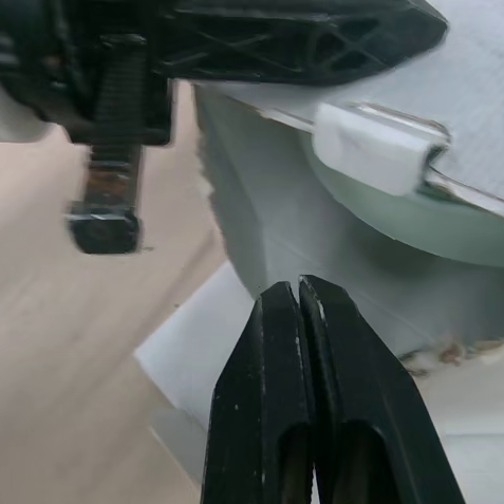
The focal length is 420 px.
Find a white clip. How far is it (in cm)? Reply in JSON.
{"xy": [377, 149], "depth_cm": 9.8}
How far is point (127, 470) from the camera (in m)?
0.185
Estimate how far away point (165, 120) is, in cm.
10.7
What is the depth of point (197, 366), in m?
0.204
